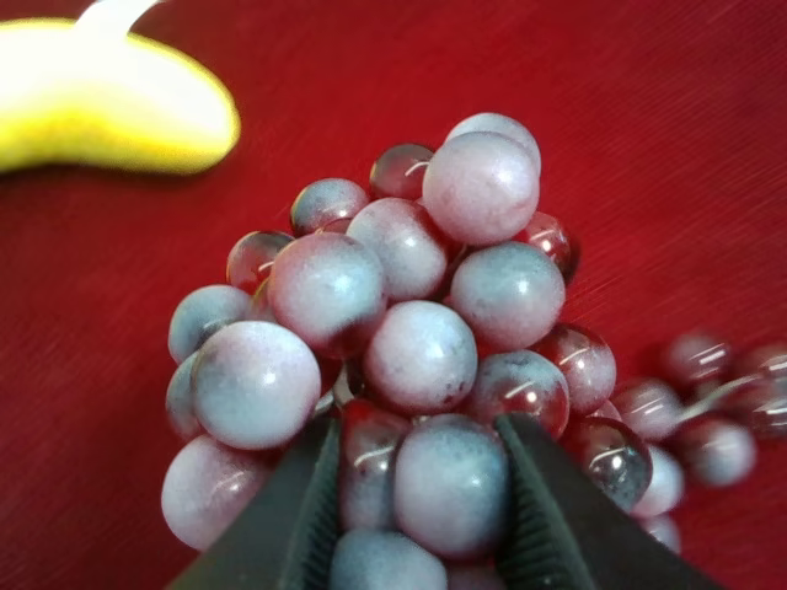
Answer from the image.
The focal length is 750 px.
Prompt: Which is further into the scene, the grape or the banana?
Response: The banana.

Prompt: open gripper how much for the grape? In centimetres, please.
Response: Approximately 1.7 cm.

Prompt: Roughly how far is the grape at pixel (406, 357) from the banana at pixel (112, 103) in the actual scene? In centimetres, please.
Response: Approximately 17.6 cm.

